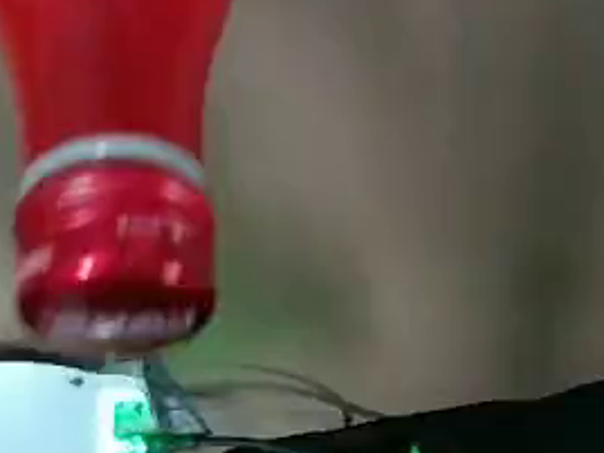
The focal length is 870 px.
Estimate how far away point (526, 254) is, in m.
0.492
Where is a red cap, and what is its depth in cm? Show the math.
Pixel: (111, 236)
Edge pixels: (19, 259), (212, 259)
Size in the image = 212 − 19 = 193 px
True size ≈ 2.6 cm
Distance = focal length × true size / size in the image = 870 × 2.6 / 193 = 11.7 cm
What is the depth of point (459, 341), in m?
0.584
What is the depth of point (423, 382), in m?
0.640
